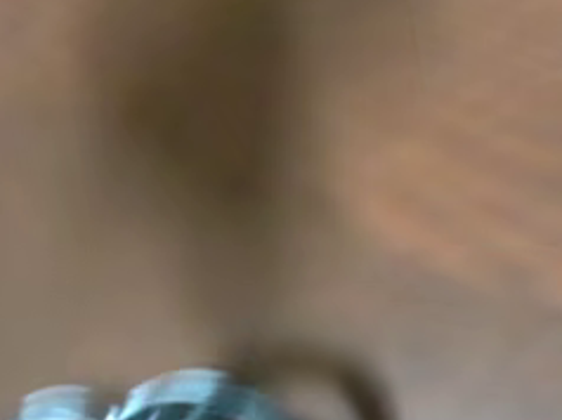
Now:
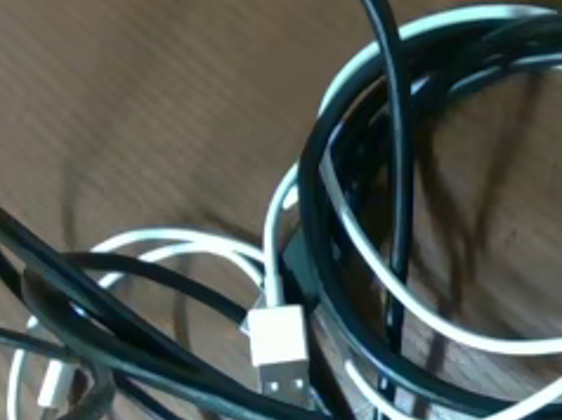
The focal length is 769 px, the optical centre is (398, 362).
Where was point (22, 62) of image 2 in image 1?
out of view
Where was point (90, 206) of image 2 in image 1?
[13, 338]
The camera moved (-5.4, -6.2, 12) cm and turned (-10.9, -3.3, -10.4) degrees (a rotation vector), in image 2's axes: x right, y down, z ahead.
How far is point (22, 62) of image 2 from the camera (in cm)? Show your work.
Match in image 1: out of view, so can't triangulate
Estimated depth ≈ 25.5 cm
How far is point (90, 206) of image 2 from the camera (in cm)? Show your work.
Match in image 1: (13, 338)
Lens distortion: small
Without the rotation = (13, 338) rotated by (10.9, 3.3, 10.4) degrees = (79, 126)
Disparity in y = 126 − 206 = -80 px
Pixels from centre = 126 − 362 = -236 px
Depth = (focal length × move down − pixels from centre × move ahead) / disparity = (769 × (-6.2) − (-236) × 12) / (-80) = (-4767.8 − (-2832)) / (-80) = -1935.8 / (-80) = 24.2 cm
